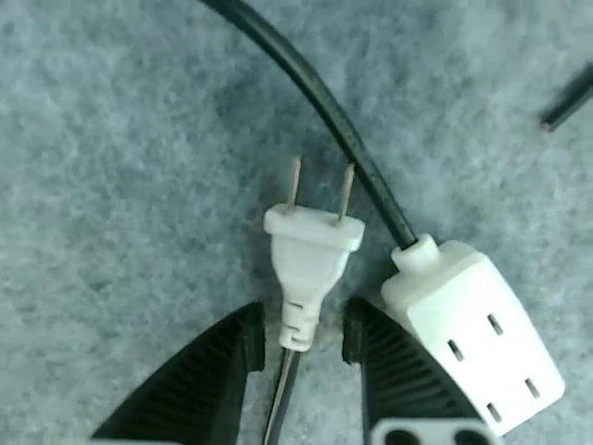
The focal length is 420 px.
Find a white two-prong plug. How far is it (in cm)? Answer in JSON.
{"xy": [310, 255], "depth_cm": 9.7}
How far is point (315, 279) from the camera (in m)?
0.099
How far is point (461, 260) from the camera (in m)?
0.102
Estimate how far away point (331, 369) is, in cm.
12.4
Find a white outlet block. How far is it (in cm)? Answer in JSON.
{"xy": [473, 324], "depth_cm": 10.1}
